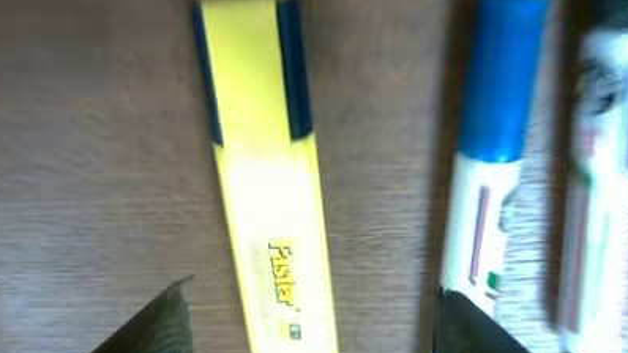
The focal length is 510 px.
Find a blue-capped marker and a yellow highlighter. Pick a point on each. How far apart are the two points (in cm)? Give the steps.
Blue-capped marker: at (510, 10), depth ≈ 10.7 cm
Yellow highlighter: at (246, 19), depth ≈ 10.8 cm
Gap in the image plane ≈ 5.5 cm
Depth gap = 10.8 − 10.7 = 0.1 cm
Straight-line distance = √(gap in the image plane² + depth gap²) = √(5.5² + 0.1²) = 5.5 cm
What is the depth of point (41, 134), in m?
0.138
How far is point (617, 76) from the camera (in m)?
0.112
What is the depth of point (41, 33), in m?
0.128
